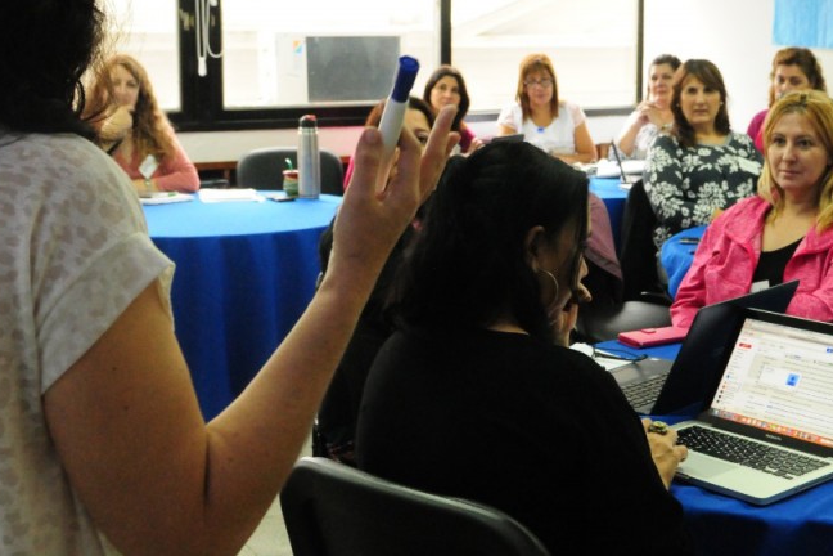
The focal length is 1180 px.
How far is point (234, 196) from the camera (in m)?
5.031
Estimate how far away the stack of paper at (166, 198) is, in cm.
489.8
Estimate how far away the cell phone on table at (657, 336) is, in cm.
275.8
